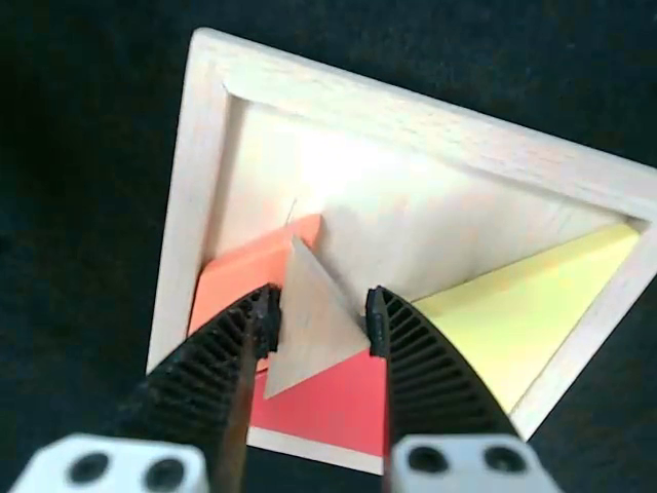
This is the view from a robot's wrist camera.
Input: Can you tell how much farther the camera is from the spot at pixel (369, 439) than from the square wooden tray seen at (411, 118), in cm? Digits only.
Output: 5
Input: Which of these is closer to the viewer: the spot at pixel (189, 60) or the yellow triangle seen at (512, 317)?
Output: spot at pixel (189, 60)
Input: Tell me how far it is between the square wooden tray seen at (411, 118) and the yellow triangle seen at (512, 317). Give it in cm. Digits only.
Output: 6
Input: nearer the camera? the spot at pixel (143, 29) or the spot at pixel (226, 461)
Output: spot at pixel (226, 461)
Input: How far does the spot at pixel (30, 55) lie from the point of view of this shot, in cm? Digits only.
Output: 11
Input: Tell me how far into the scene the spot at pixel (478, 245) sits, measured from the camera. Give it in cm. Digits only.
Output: 12
